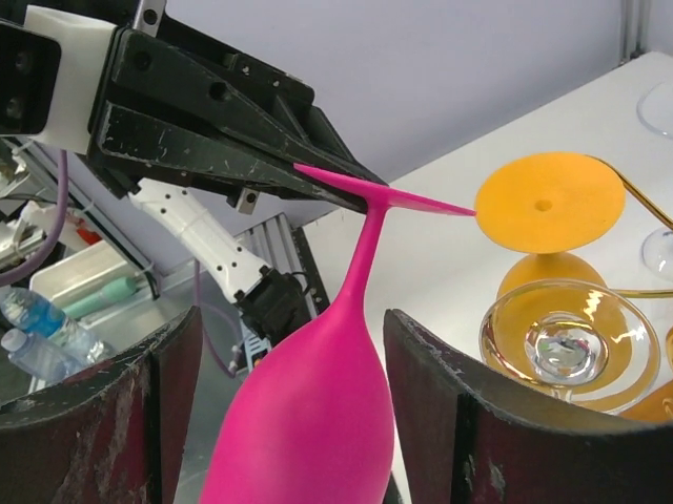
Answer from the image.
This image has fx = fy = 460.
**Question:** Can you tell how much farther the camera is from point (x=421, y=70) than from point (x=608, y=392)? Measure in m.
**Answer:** 0.622 meters

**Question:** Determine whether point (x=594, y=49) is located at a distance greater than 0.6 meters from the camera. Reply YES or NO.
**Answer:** YES

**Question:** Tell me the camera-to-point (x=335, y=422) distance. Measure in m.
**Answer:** 0.175 meters

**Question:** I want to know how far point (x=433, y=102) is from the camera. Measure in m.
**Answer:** 0.856 meters

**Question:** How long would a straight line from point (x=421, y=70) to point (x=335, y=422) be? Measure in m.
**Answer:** 0.757 meters

